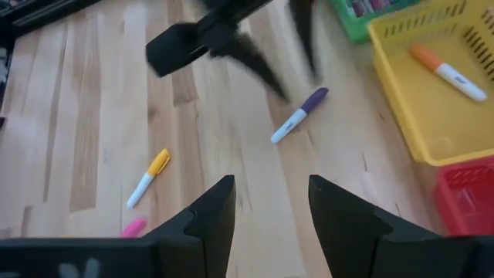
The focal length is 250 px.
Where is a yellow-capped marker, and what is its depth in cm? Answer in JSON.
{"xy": [162, 159], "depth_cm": 32.6}
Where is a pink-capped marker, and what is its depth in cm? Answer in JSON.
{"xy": [133, 230], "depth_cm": 30.4}
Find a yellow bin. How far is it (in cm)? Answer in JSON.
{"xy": [446, 122], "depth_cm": 25.1}
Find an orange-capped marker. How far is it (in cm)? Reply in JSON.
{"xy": [428, 58], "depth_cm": 26.6}
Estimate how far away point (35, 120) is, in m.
0.435
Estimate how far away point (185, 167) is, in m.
0.323
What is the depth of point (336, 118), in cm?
28.7
